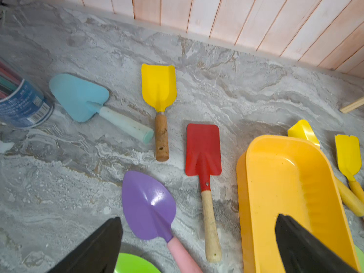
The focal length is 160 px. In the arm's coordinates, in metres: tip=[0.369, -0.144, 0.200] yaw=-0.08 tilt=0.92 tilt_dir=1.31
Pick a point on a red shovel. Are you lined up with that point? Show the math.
Red shovel: at (203, 149)
Spot straight below the gripper: (172, 214)
Error right in the picture: about 0.052 m
Error up in the picture: about 0.101 m
Picture right, in the arm's axes = (cos(yaw), sin(yaw)) = (cos(-0.08), sin(-0.08)) = (0.997, -0.080)
Picture up, in the arm's axes = (-sin(yaw), cos(yaw)) = (0.080, 0.997)
Move = error right * picture right + error up * picture up = 0.052 * (0.997, -0.080) + 0.101 * (0.080, 0.997) = (0.060, 0.097) m
Goal = tip + move = (0.369, -0.144) + (0.060, 0.097) = (0.429, -0.047) m
Distance to move = sqrt(0.060^2 + 0.097^2) = 0.114 m
Lined up (within 0.02 m)? 0.114 >= 0.02, so no
